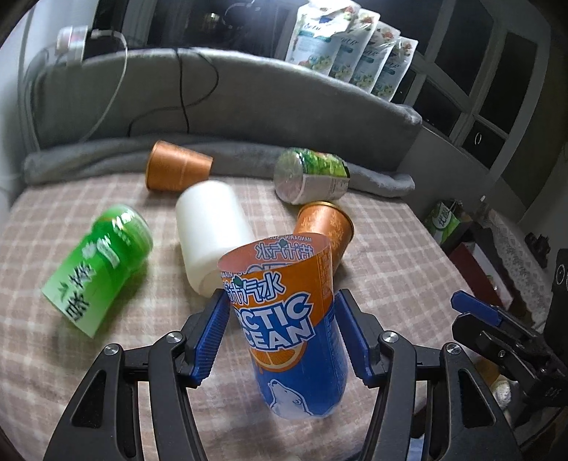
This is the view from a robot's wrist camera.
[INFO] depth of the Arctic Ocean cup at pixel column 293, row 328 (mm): 92
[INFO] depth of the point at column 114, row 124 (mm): 269
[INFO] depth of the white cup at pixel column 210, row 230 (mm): 182
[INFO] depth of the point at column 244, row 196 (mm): 335
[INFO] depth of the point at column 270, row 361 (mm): 96
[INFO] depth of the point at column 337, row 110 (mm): 370
